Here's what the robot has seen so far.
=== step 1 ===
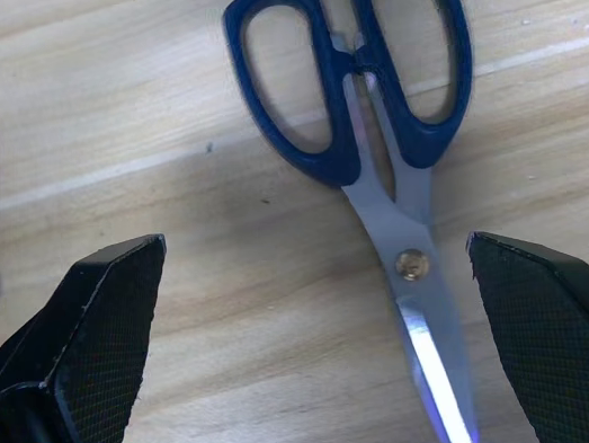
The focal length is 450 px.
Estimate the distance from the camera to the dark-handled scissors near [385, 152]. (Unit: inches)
6.1
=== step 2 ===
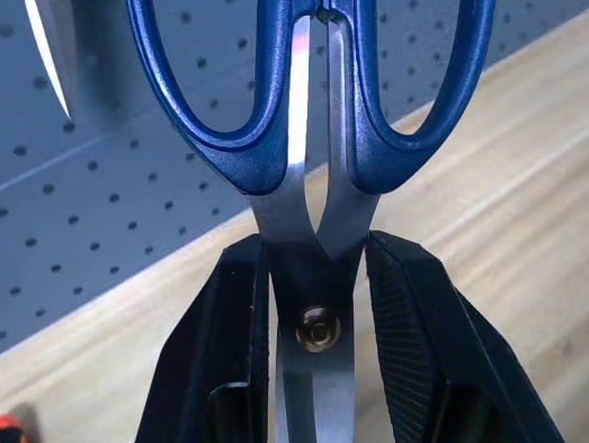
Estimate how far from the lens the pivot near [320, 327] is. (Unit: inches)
3.9
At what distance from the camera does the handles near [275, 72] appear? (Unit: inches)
3.2
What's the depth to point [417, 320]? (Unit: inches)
2.8
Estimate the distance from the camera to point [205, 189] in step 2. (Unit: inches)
10.9
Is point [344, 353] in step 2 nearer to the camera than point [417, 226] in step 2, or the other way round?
point [344, 353] in step 2
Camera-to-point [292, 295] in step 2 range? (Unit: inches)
3.8
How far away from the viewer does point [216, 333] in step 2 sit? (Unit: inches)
2.7
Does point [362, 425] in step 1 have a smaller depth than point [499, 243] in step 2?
yes
